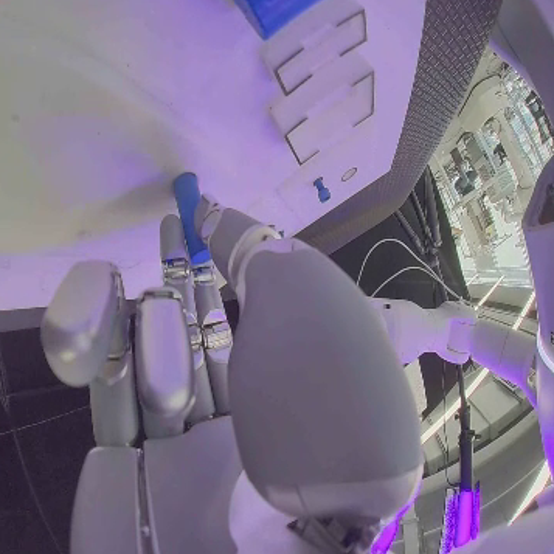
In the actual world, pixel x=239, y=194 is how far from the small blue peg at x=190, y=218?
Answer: 7.7 cm
